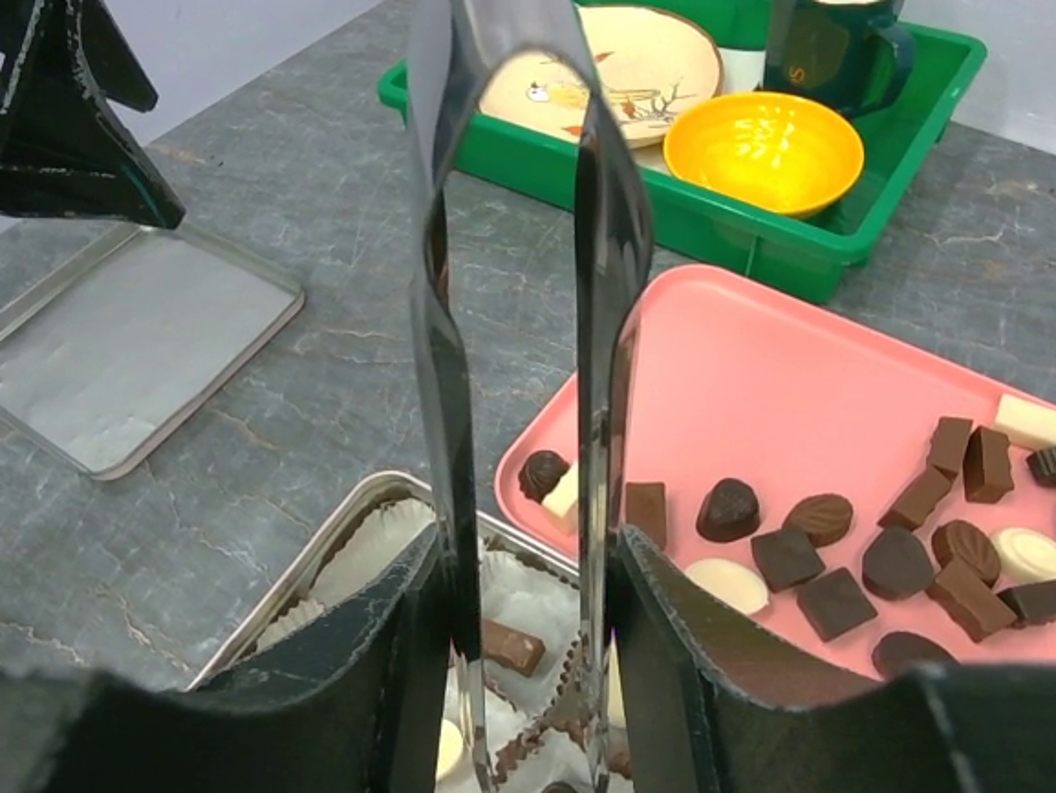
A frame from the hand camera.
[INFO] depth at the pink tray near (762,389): 41.8cm
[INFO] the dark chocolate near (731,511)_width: 2.9cm
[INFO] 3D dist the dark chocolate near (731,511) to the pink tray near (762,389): 9.4cm
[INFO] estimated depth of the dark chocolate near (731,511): 36.0cm
